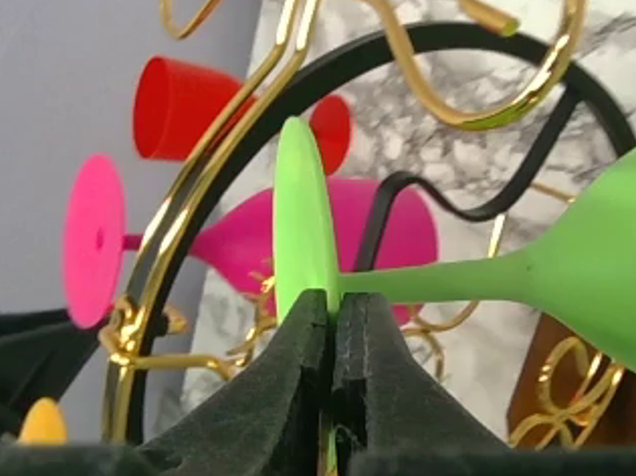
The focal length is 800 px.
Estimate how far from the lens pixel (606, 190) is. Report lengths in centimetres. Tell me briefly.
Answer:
About 17.6 cm from the camera.
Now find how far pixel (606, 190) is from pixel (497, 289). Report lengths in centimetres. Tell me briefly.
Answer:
The distance is about 3.4 cm.
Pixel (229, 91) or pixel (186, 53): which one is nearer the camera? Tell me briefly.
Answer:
Pixel (229, 91) is in front.
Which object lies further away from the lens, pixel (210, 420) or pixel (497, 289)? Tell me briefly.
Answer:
I think pixel (497, 289).
